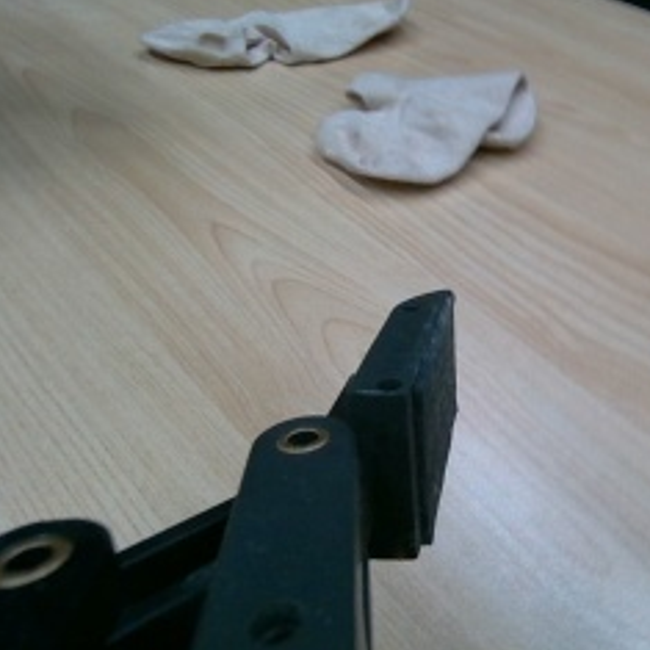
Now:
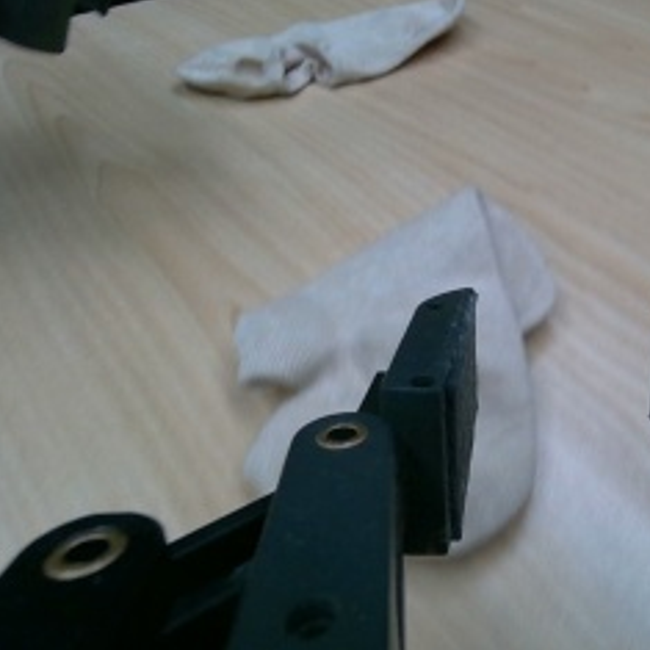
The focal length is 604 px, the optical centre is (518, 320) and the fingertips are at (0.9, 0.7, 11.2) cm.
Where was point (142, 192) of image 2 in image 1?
[117, 134]
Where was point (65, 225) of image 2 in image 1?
[44, 154]
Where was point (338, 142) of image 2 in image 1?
[299, 108]
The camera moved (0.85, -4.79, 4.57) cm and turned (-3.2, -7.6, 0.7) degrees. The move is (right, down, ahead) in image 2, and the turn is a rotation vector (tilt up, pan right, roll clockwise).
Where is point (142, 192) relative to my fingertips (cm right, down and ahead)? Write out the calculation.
Same point in image 1: (117, 134)
Lens distortion: small
Corrected for the turn = (117, 134) rotated by (3.2, 7.6, -0.7) degrees = (216, 116)
Disparity in y = 116 - 192 = -76 px
Pixels from centre = 116 - 320 = -204 px
Depth = (focal length * move down - pixels from centre * move ahead) / disparity = (604 * (-4.79) - (-204) * 4.57) / (-76) = (-2893.16 - (-932.28)) / (-76) = -1960.88 / (-76) = 25.8 cm
Right of the camera: about -16.3 cm
Down from the camera: about -5.5 cm
From the fingertips = (right, down, depth) - fingertips = (-16.3, -5.5, 25.8) - (0.9, 0.7, 11.2) = (-17.2, -6.2, 14.6) cm
Between the fingers? no
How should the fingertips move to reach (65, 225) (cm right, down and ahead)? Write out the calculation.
Same point in image 1: (44, 154)
Lens distortion: small
Corrected for the turn = (44, 154) rotated by (3.2, 7.6, -0.7) degrees = (154, 138)
Disparity in x = 154 - 65 = 89 px
Pixels from centre = 154 - 518 = -364 px
Depth = (focal length * move right - pixels from centre * move ahead) / disparity = (604 * 0.85 - (-364) * 4.57) / 89 = (513.4 - (-1663.48)) / 89 = 2176.88 / 89 = 24.5 cm
Right of the camera: about -18.7 cm
Down from the camera: about -3.9 cm
From the fingertips = (right, down, depth) - fingertips = (-18.7, -3.9, 24.5) - (0.9, 0.7, 11.2) = (-19.6, -4.6, 13.3) cm
Between the fingers? no
